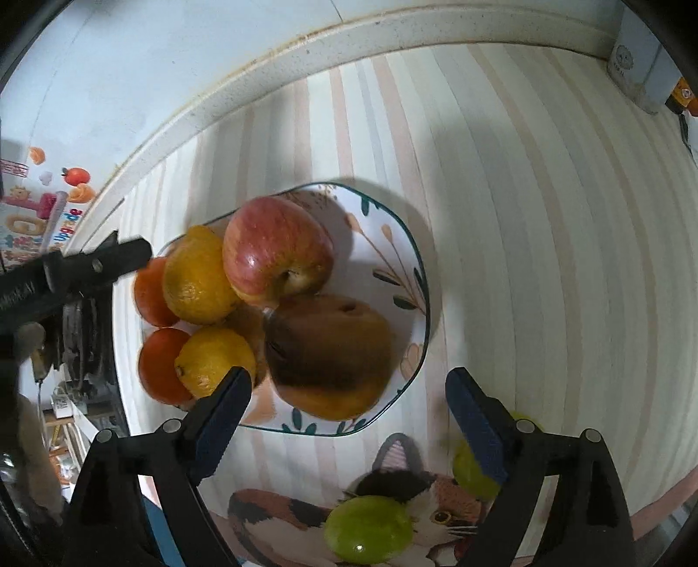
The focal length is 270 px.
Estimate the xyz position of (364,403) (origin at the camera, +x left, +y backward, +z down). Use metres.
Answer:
(-0.009, -0.136, 0.057)

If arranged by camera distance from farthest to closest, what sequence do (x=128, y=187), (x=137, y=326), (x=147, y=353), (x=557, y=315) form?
(x=128, y=187) → (x=137, y=326) → (x=147, y=353) → (x=557, y=315)

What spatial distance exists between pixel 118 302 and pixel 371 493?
42.6cm

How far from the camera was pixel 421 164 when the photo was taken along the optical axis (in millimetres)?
169

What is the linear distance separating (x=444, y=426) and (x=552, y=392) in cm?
7.8

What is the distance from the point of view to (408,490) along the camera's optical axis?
0.157 meters

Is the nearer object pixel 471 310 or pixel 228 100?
pixel 471 310

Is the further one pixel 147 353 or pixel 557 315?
pixel 147 353

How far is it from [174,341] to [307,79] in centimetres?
27.8

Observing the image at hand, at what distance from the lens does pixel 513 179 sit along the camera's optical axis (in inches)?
5.74

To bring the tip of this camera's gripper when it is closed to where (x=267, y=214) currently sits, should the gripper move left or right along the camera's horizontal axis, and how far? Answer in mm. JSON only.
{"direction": "left", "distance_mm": 41}

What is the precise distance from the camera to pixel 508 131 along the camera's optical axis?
0.146 metres

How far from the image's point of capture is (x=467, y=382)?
3.63 inches

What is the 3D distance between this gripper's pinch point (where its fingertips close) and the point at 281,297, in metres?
0.056

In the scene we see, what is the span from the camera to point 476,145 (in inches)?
6.11

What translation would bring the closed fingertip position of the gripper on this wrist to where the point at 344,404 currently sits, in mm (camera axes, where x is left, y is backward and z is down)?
(2, -4, 20)

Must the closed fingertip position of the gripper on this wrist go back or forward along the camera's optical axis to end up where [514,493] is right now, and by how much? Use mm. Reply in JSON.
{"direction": "back", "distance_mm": 87}

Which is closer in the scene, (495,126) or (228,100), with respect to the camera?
(495,126)

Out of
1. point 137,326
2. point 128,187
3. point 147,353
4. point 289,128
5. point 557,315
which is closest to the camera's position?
point 557,315

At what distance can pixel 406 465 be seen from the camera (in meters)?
0.159

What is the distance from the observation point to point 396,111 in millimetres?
177

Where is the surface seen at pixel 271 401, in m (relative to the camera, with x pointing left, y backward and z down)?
(0.055, -0.181, 0.076)

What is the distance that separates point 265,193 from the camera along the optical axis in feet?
0.700

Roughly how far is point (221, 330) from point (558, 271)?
22.6 centimetres

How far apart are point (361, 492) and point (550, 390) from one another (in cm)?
15.5

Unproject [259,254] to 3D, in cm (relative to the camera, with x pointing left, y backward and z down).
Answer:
(4.3, -12.8, -2.0)

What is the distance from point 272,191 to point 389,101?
127 millimetres
